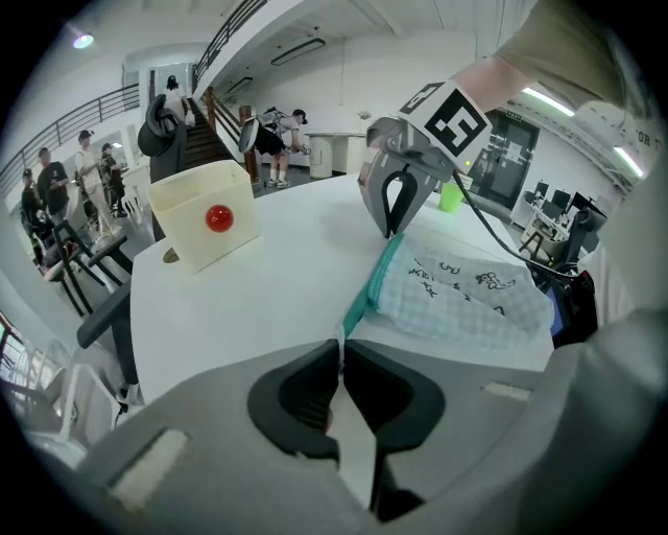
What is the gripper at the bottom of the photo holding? The teal edge of a checked fabric item
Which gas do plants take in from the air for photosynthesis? Carbon dioxide
Give me the range from the camera to the green cup @ (452, 194). 320 mm
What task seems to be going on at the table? Handling a fabric item with two grippers
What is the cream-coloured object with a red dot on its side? An open box or bin
